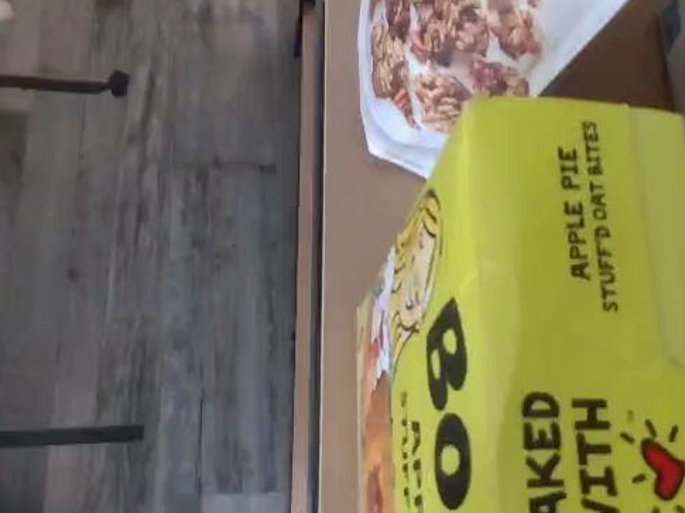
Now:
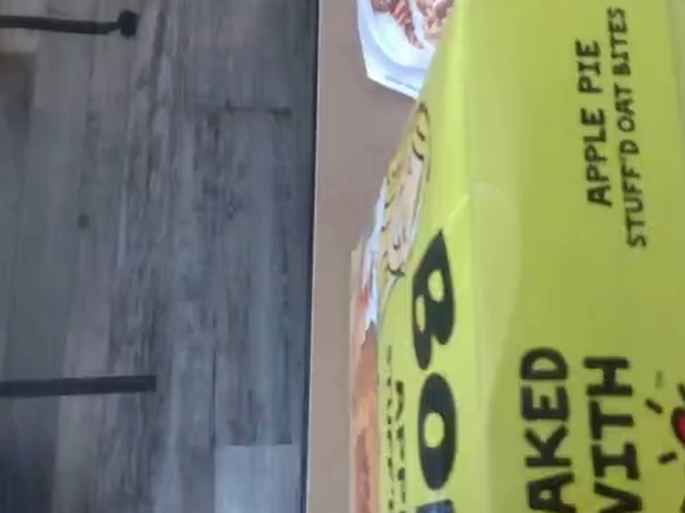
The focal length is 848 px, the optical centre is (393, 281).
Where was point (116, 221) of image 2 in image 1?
[105, 273]
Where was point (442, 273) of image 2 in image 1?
[455, 332]
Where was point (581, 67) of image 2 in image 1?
[563, 168]
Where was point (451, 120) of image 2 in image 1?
[460, 210]
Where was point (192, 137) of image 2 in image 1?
[181, 192]
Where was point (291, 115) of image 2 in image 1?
[276, 169]
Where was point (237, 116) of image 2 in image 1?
[225, 171]
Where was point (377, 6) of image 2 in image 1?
[379, 92]
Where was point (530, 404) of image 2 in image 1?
[530, 437]
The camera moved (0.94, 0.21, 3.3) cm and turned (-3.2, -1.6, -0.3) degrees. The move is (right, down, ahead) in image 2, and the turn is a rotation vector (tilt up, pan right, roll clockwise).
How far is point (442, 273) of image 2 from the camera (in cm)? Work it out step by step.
Same point in image 1: (455, 332)
Lens distortion: small
Corrected for the turn = (455, 332) rotated by (3.2, 1.6, 0.3) degrees = (479, 285)
Disparity in x = 479 - 442 = 37 px
Pixels from centre = 479 - 393 = 86 px
Depth = (focal length * move right - pixels from centre * move ahead) / disparity = (848 * 0.94 - 86 * 3.3) / 37 = (797.12 - 283.8) / 37 = 513.32 / 37 = 13.9 cm
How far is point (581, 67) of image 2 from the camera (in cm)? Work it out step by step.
Same point in image 1: (563, 168)
Lens distortion: small
Corrected for the turn = (563, 168) rotated by (3.2, 1.6, 0.3) degrees = (590, 120)
Disparity in y = 120 - 67 = 53 px
Pixels from centre = 120 - 281 = -161 px
Depth = (focal length * move down - pixels from centre * move ahead) / disparity = (848 * 0.21 - (-161) * 3.3) / 53 = (178.08 - (-531.3)) / 53 = 709.38 / 53 = 13.4 cm
